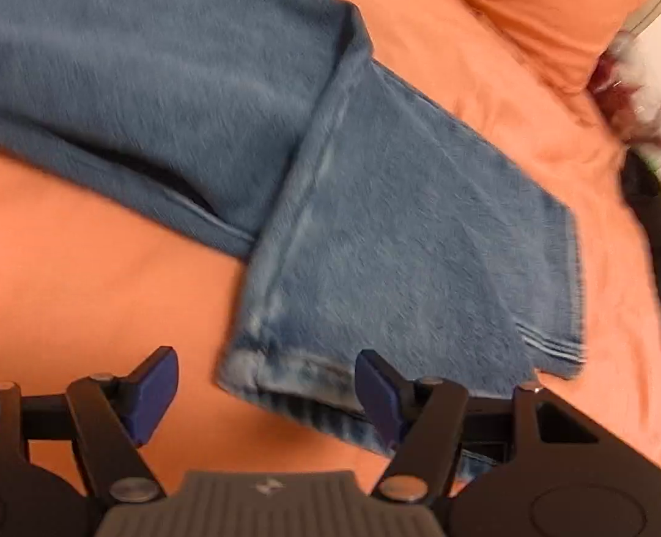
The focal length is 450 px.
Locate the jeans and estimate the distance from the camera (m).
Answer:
(81, 44), 0.178 m

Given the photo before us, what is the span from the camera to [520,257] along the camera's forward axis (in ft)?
0.974

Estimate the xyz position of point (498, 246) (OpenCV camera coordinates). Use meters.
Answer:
(0.112, -0.013, 0.286)

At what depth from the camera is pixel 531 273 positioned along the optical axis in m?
0.297

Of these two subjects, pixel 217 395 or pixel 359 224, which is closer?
pixel 217 395

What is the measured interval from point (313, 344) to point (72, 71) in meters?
0.164

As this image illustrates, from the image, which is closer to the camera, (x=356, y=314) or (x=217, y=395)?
(x=217, y=395)

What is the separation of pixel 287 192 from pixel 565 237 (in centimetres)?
26.2

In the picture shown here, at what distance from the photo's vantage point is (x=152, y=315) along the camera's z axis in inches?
6.28

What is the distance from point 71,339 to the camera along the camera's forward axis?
0.456 ft

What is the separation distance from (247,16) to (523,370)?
0.272 metres

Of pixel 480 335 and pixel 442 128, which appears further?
pixel 442 128

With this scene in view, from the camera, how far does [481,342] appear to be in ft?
0.779

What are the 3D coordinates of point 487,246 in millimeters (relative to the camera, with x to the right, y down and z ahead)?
(101, -13, 279)

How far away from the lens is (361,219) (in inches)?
8.96

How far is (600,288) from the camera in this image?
1.255 ft

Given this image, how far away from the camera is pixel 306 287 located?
193 mm

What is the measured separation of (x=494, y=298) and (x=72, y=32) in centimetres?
27.5
